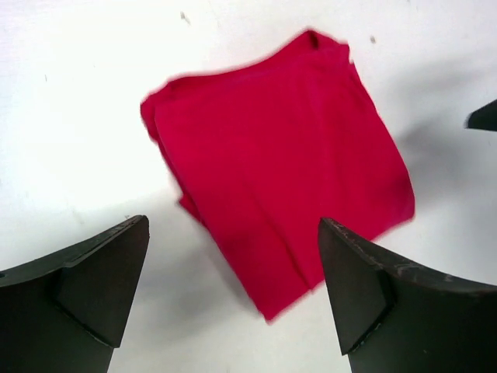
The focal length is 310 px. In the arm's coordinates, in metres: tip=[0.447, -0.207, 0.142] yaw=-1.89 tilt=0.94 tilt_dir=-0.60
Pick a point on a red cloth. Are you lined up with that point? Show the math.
Red cloth: at (276, 144)
Spot straight below the gripper: (187, 209)
Offset right in the picture ~ 0.080 m
Offset up in the picture ~ 0.059 m
Picture right, in the arm's axes = (cos(yaw), sin(yaw)) = (cos(-1.89), sin(-1.89)) = (-0.314, -0.949)
Picture up, in the arm's axes = (-sin(yaw), cos(yaw)) = (0.949, -0.314)
Move = offset right * picture right + offset up * picture up = 0.080 * (-0.314, -0.949) + 0.059 * (0.949, -0.314) = (0.031, -0.094) m
New position = tip + move = (0.447, -0.207) + (0.031, -0.094) = (0.478, -0.301) m
Length of the move = sqrt(0.031**2 + (-0.094)**2) = 0.099 m
Lined up (within 0.02 m)? 0.099 >= 0.02, so no
